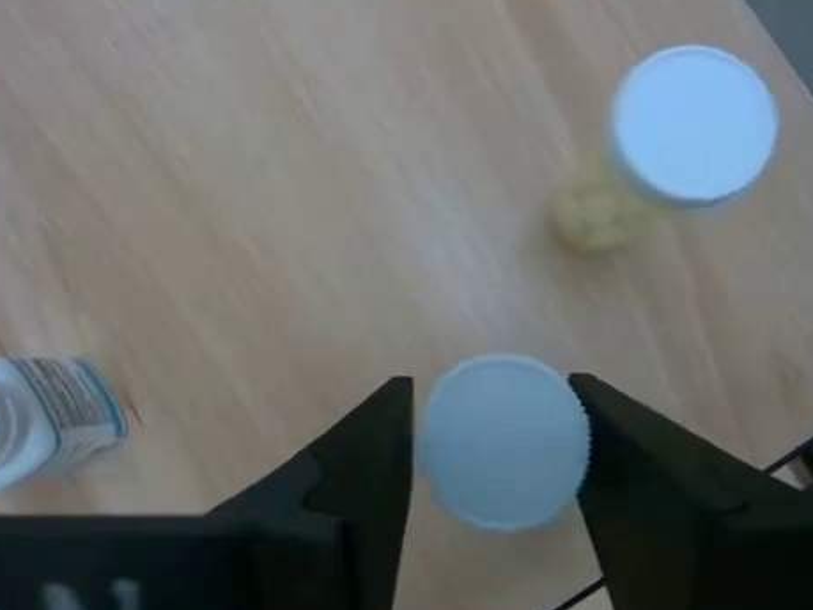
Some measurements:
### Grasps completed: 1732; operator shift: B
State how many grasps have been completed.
1732 grasps have been completed.

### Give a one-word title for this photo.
Gripping

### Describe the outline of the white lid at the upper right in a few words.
Round, like a circle

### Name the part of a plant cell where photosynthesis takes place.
Photosynthesis takes place in the chloroplasts.

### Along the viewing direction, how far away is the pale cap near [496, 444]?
0.08 meters

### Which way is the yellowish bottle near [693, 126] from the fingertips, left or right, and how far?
right by 0.03 meters

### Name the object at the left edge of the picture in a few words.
A white bottle with a label

